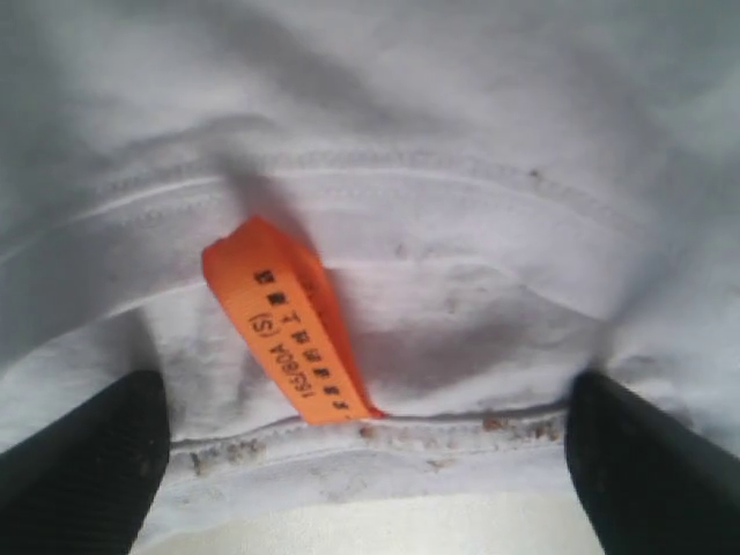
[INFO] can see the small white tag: False.
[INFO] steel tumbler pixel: No steel tumbler in view.
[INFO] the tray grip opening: Not in frame.
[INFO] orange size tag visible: True.
